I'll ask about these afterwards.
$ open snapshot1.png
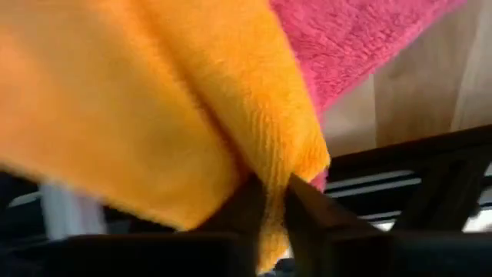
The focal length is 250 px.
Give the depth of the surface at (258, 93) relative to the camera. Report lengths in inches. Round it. 4 inches
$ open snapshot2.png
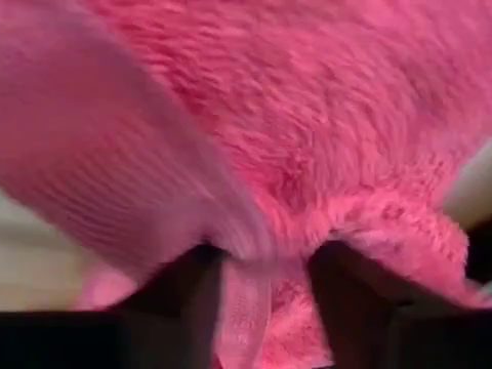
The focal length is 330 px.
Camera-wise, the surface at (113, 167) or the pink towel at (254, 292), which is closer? the surface at (113, 167)
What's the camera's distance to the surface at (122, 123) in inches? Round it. 3 inches
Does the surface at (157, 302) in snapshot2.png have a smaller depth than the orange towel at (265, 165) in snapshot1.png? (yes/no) yes
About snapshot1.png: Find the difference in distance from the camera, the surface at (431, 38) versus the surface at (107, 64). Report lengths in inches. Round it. 1 inch
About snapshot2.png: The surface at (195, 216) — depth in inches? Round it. 4 inches
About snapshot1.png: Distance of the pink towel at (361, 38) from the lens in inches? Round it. 5 inches
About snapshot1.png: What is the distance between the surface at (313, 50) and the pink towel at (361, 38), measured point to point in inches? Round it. 1 inch
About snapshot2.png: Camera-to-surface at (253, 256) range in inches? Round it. 4 inches
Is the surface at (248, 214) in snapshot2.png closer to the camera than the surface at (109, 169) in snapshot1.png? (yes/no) yes
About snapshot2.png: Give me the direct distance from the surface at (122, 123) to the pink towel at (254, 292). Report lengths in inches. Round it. 3 inches
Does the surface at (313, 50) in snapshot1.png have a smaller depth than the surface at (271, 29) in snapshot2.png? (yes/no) no
